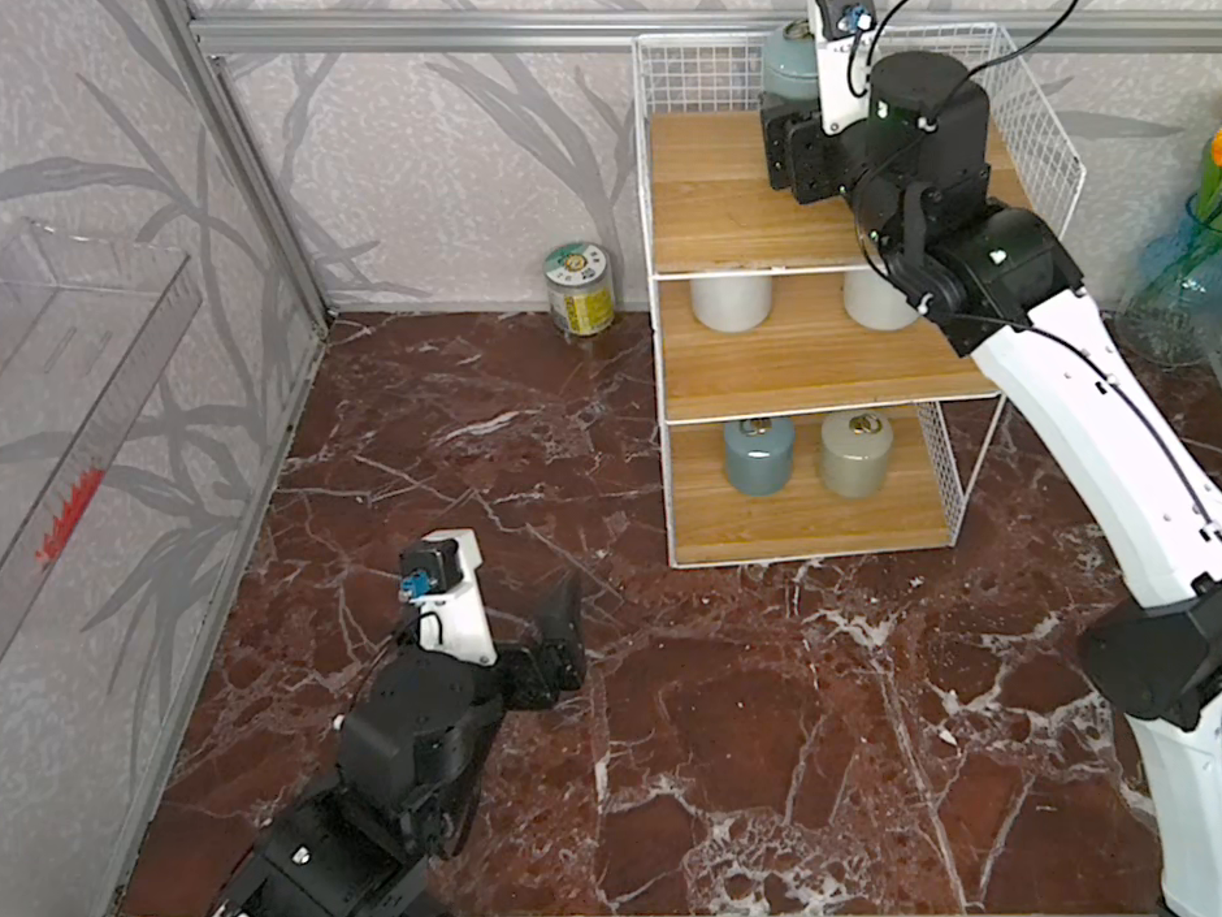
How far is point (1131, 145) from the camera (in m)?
1.100
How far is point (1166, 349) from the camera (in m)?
1.168
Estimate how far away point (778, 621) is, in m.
0.959
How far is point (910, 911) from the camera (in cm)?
79.1
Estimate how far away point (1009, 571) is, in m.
0.998
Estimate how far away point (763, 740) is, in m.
0.886
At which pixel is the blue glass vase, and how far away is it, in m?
(1184, 298), 1.126 m
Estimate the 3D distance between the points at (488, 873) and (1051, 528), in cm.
64.8
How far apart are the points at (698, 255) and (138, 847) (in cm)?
74.3
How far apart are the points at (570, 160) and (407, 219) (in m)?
0.225
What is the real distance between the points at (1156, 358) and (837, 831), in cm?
69.6
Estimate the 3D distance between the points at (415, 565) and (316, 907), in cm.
19.5
